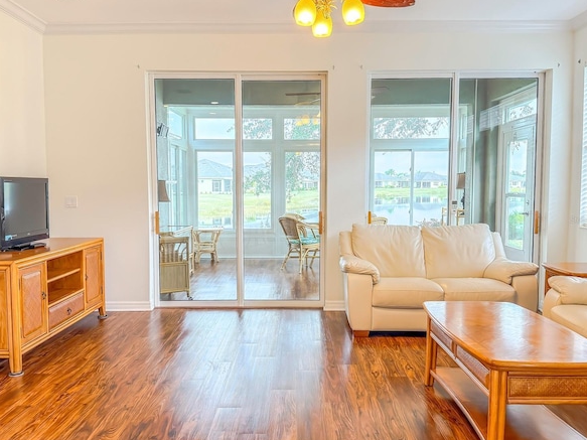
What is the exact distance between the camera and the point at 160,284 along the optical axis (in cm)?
445

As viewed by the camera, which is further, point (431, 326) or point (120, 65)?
point (120, 65)

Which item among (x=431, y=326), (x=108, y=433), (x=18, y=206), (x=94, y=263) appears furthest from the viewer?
(x=94, y=263)

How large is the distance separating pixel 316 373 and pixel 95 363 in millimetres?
1681

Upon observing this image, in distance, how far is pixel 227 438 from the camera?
2.08 metres

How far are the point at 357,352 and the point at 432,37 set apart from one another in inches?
130

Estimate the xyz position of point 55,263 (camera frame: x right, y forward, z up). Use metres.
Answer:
(-2.22, 3.64, -0.40)

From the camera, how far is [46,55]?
13.5 ft

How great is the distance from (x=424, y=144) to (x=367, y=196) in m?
0.86

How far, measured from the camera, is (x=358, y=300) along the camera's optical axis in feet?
11.6

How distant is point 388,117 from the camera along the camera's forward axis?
172 inches

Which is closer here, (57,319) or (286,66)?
(57,319)

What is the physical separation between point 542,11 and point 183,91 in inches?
146

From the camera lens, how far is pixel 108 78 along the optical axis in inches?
164

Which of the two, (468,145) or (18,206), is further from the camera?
(468,145)

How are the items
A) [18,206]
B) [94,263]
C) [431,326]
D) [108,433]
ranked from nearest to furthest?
1. [108,433]
2. [431,326]
3. [18,206]
4. [94,263]

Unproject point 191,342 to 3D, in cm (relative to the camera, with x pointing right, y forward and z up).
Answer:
(-88, 338, -106)

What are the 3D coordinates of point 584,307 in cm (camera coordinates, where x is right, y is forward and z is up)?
(199, 274, -60)

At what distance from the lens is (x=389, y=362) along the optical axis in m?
3.03

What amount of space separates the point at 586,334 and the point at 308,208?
270cm

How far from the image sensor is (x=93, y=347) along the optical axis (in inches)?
129

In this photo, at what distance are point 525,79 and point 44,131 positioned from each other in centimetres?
522

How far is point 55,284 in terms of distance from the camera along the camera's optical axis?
3.68 metres
